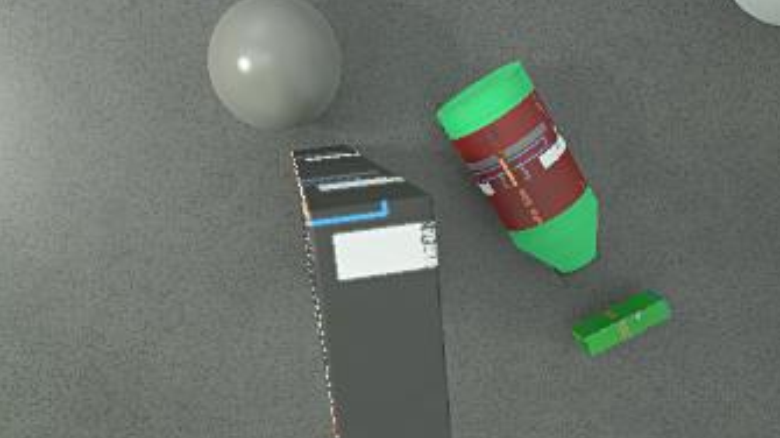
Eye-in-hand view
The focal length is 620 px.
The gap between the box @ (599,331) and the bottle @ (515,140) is 1.6in.
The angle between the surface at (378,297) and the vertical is 90 deg.
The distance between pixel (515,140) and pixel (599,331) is 5.9in.
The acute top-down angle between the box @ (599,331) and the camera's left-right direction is 25 deg.
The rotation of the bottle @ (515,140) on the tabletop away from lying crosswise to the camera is 56 deg.
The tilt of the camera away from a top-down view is 14 deg.
